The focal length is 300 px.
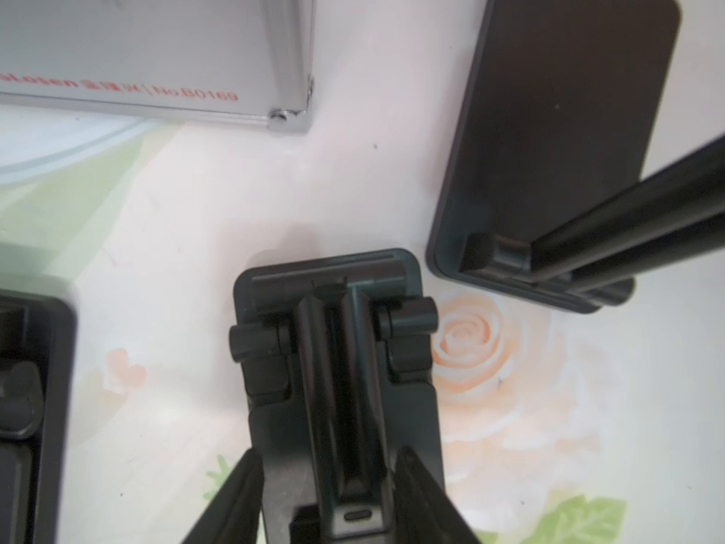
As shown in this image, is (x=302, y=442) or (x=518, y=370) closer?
(x=302, y=442)

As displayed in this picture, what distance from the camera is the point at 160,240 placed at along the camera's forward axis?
11.3cm

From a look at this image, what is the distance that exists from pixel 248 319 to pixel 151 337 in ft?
0.156

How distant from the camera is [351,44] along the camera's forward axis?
0.408 ft

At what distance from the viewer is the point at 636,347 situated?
0.469 ft

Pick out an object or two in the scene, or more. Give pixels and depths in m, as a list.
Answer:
- folded phone stand (339, 400): 0.089 m

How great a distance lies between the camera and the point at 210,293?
0.382 feet

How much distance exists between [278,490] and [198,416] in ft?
0.148

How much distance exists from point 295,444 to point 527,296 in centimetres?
10.2

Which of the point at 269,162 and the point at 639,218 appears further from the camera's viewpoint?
the point at 269,162

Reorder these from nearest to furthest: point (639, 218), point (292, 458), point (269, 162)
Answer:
point (639, 218) → point (292, 458) → point (269, 162)

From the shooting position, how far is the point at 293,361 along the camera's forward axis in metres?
0.100

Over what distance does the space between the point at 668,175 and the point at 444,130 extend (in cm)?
7.5

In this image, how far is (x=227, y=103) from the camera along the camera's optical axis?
0.093 metres

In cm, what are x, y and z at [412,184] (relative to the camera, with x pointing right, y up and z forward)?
(1.9, 3.3, 12.8)

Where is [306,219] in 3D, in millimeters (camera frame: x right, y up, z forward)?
(-24, 19, 122)

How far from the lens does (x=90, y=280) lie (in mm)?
109

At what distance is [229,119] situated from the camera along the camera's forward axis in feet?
0.339
